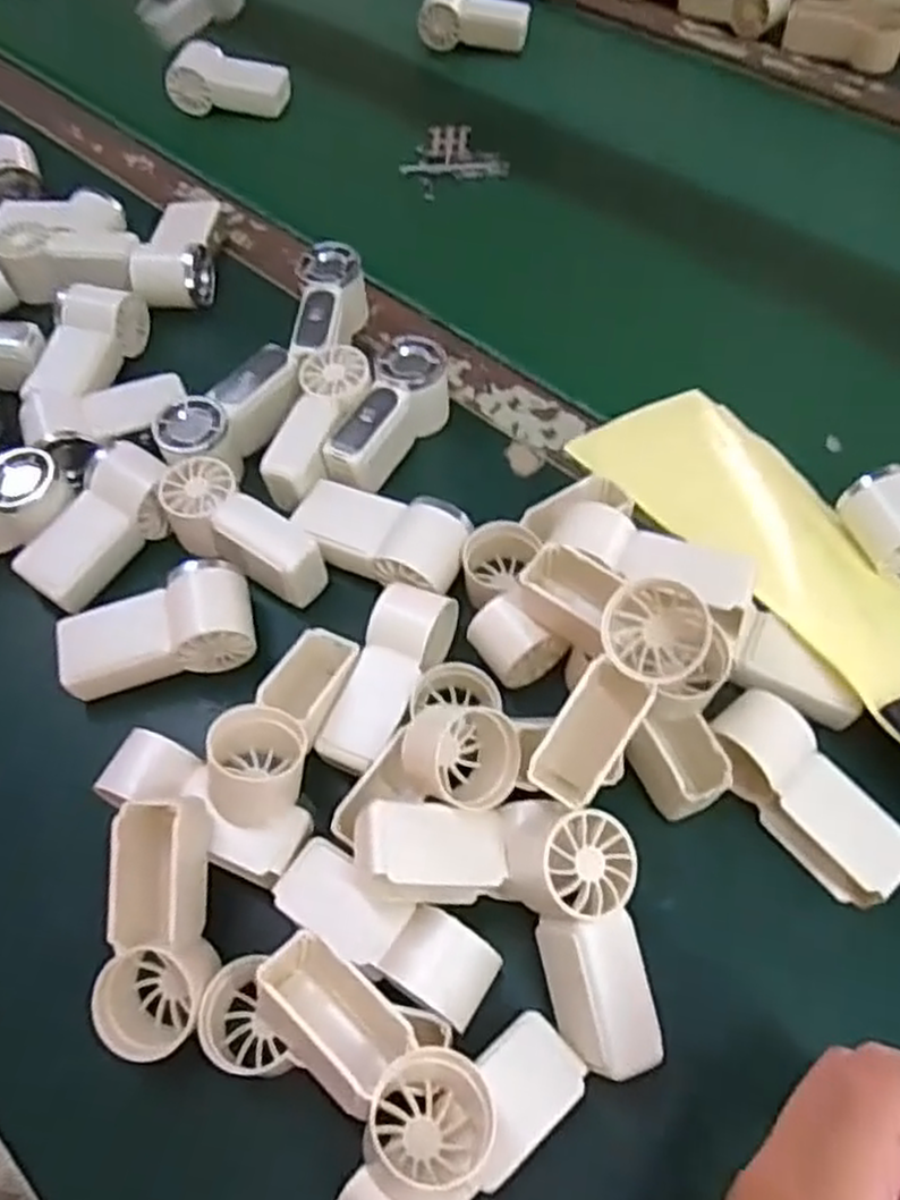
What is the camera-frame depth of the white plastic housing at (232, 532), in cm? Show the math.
Edges: (166, 471), (315, 599)
Physical span parallel to the image plane ≈ 10.3 cm
Apparent span = √((315 - 166)² + (599 - 471)²) = 196 px
Focal length ≈ 860 px
Depth = focal length · physical span / apparent span = 860 · 10.3 / 196 = 45.2 cm
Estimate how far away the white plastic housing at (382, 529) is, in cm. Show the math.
Edges: (291, 519), (464, 548)
Physical span parallel to the image plane ≈ 9.1 cm
Apparent span = √((464 - 291)² + (548 - 519)²) = 175 px
Depth = focal length · physical span / apparent span = 860 · 9.1 / 175 = 44.7 cm
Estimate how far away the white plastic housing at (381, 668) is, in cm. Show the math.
Edges: (428, 590), (349, 772)
Physical span parallel to the image plane ≈ 9.5 cm
Apparent span = √((428 - 349)² + (772 - 590)²) = 198 px
Depth = focal length · physical span / apparent span = 860 · 9.5 / 198 = 41.3 cm
